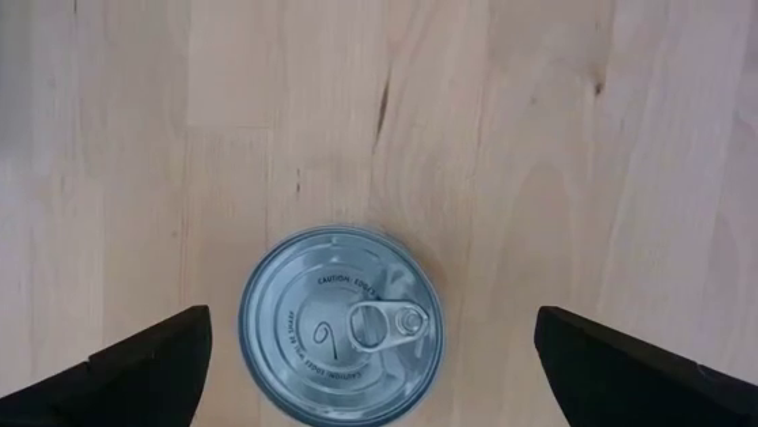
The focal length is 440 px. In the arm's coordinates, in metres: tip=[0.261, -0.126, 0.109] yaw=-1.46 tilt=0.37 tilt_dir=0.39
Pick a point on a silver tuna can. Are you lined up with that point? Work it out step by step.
Silver tuna can: pixel (341, 328)
Going straight down, the gripper lands at: (370, 298)
Error right in the image ≈ -0.011 m
Error up in the image ≈ -0.012 m
Image right, in the arm's axes = (cos(yaw), sin(yaw)) = (cos(-1.46), sin(-1.46)) = (0.111, -0.994)
Image up, in the arm's axes = (-sin(yaw), cos(yaw)) = (0.994, 0.111)
Move = error right × image right + error up × image up = -0.011 × (0.111, -0.994) + (-0.012) × (0.994, 0.111) = (-0.013, 0.010) m
Goal = tip + move = (0.261, -0.126) + (-0.013, 0.010) = (0.248, -0.116) m
Distance to move = √((-0.013)² + 0.010²) = 0.016 m
Lined up (within 0.02 m)? 0.016 < 0.02, so yes
